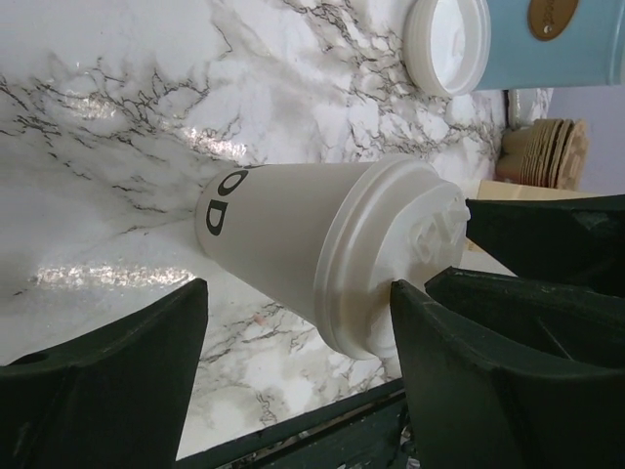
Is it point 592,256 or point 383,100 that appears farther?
point 383,100

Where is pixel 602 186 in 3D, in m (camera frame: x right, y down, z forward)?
(0.532, -0.098, 0.701)

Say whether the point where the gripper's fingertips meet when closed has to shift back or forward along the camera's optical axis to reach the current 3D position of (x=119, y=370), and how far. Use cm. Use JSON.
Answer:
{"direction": "back", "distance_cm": 6.7}

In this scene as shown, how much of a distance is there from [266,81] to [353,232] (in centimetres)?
14.3

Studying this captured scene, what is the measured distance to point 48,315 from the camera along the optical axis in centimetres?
17.0

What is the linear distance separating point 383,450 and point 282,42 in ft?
1.543

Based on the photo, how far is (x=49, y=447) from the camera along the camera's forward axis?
0.063 metres

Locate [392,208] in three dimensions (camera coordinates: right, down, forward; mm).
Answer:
(27, -11, 136)

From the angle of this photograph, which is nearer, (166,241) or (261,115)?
(166,241)

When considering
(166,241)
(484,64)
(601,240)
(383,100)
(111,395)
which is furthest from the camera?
(484,64)

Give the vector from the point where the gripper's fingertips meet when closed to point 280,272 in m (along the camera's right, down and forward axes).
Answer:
(-0.008, -0.005, 0.006)

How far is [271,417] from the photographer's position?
11.95 inches

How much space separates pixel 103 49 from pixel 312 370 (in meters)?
0.274

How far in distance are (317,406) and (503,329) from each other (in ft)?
0.828

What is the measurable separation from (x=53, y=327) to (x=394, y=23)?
0.320 meters

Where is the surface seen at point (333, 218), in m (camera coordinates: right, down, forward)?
(0.007, -0.007, 0.136)

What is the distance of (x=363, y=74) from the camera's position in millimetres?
299

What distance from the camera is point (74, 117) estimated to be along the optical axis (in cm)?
16.2

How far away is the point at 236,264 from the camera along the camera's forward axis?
0.188 metres

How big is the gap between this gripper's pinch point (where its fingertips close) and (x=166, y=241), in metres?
0.094

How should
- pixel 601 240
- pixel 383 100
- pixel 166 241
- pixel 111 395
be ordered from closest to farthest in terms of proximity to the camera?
pixel 111 395
pixel 601 240
pixel 166 241
pixel 383 100

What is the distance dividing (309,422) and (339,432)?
0.059m

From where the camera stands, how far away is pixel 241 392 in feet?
0.895

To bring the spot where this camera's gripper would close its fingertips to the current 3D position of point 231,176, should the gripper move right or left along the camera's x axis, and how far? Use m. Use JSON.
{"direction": "left", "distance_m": 0.039}

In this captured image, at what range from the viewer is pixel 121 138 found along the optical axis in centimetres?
17.8

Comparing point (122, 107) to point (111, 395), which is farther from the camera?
point (122, 107)

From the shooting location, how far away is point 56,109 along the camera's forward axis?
0.157 meters
